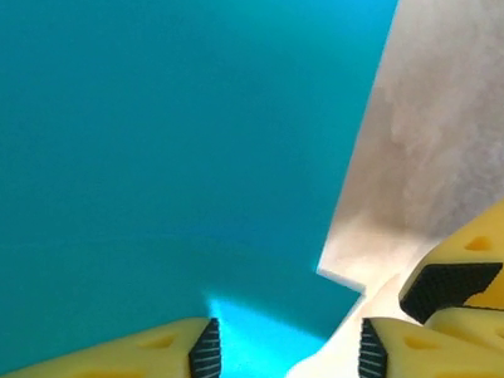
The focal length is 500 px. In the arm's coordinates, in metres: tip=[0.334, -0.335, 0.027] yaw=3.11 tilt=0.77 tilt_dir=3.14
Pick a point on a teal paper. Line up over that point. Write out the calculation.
Teal paper: at (136, 42)
Going straight down, the gripper lands at: (260, 319)
Offset right in the image ≈ -0.019 m
Offset up in the image ≈ 0.057 m
Image right, in the arm's axes = (cos(yaw), sin(yaw)) = (cos(3.11), sin(3.11)) = (-1.000, 0.032)
Image up, in the arm's axes = (-sin(yaw), cos(yaw)) = (-0.032, -1.000)
Move = offset right × image right + offset up × image up = -0.019 × (-1.000, 0.032) + 0.057 × (-0.032, -1.000) = (0.017, -0.058) m
New position = tip + move = (0.334, -0.335) + (0.017, -0.058) = (0.351, -0.393) m
Length of the move = √(0.017² + (-0.058)²) = 0.060 m
Lined up to begin with (within 0.02 m)? 0.060 ≥ 0.02, so no
